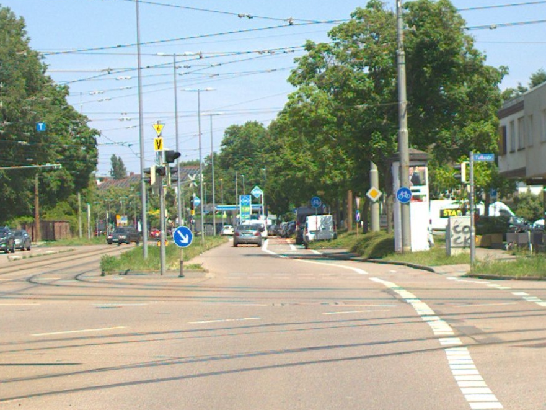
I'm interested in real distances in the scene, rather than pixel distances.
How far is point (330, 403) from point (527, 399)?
1633 millimetres

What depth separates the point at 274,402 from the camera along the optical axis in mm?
17497

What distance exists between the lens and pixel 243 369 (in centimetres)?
2131

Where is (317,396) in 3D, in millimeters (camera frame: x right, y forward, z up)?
(373, 17943, -1611)

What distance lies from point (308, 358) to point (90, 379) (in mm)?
3176

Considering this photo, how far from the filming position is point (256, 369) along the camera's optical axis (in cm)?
2124

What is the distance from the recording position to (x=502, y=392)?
18108 millimetres

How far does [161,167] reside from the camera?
206ft

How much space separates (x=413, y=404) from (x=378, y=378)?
290cm

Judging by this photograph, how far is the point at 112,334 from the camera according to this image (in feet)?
92.7

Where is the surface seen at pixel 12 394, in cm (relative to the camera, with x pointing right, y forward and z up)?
(-229, 1862, -166)

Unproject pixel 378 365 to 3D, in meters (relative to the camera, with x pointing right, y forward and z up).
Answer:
(1.07, 21.37, -1.60)

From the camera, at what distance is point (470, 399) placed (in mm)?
17462

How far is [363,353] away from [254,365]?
2.03m

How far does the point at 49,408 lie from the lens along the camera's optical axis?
1717 cm

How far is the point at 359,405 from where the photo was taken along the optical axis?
17.0m
